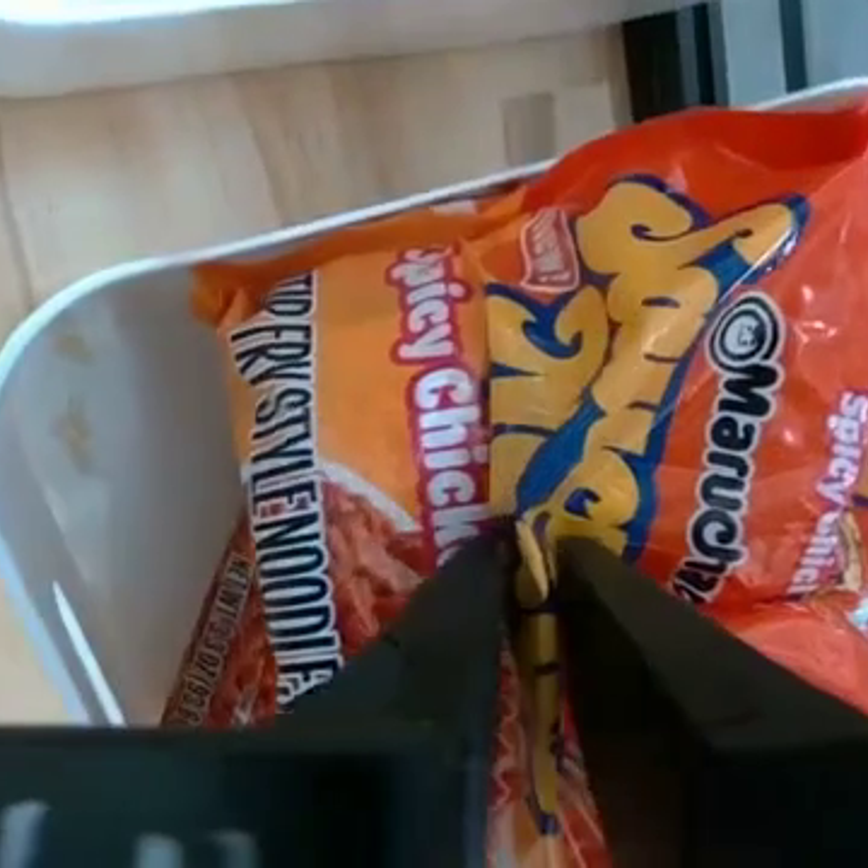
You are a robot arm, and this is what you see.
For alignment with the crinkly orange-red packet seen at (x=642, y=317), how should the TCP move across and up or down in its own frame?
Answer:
right by 0.014 metres; up by 0.033 metres
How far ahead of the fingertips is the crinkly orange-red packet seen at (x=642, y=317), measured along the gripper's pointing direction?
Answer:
0.012 metres
